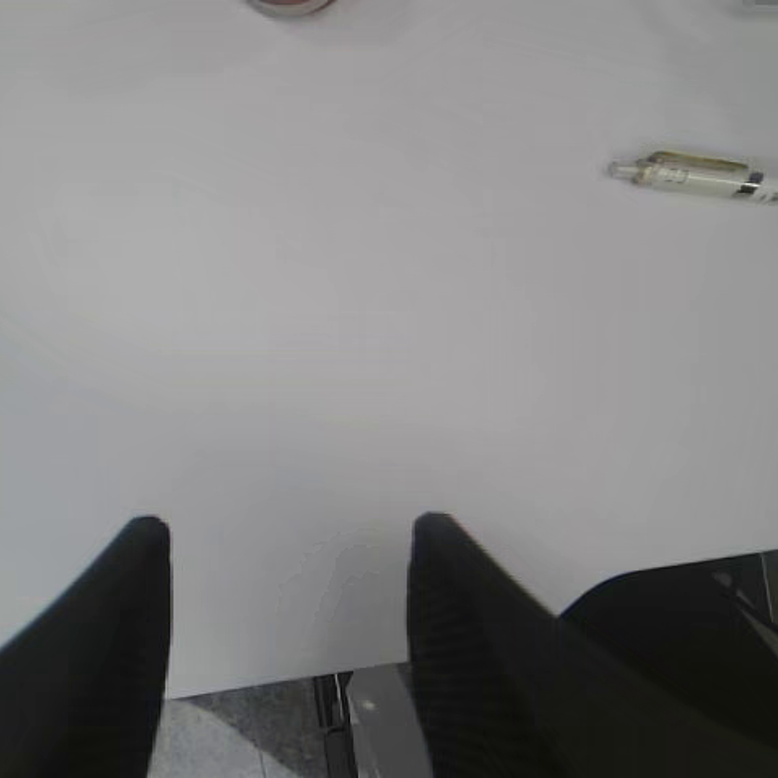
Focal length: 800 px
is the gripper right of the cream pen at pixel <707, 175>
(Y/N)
N
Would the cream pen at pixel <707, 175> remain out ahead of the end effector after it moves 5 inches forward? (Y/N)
Y
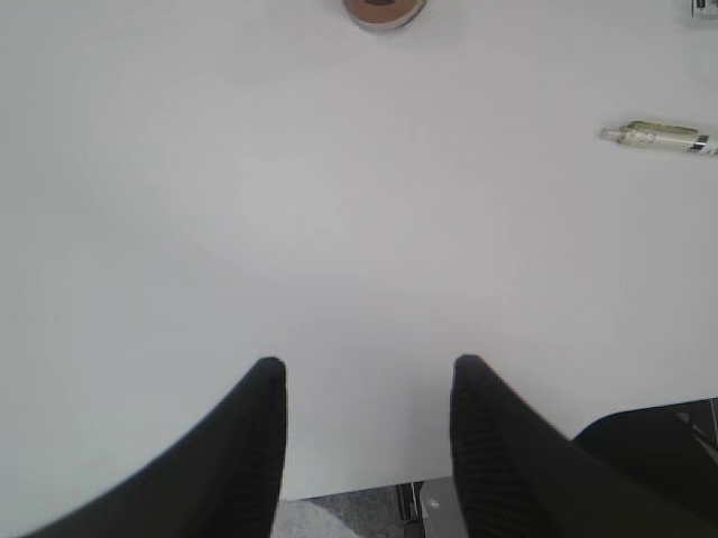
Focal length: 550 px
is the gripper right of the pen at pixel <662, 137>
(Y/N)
N
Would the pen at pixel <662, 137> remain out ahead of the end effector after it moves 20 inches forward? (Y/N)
N
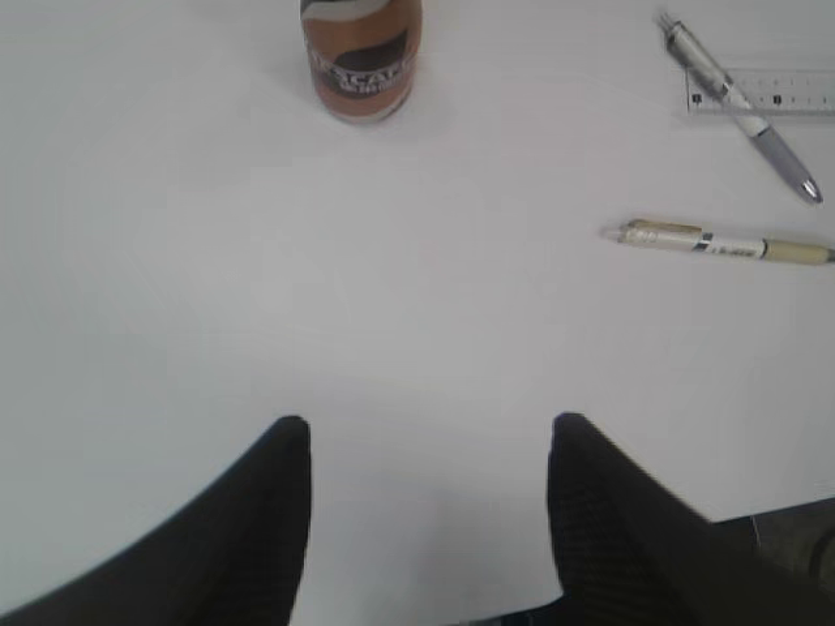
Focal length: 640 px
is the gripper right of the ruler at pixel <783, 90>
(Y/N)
N
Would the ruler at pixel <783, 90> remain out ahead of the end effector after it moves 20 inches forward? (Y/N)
N
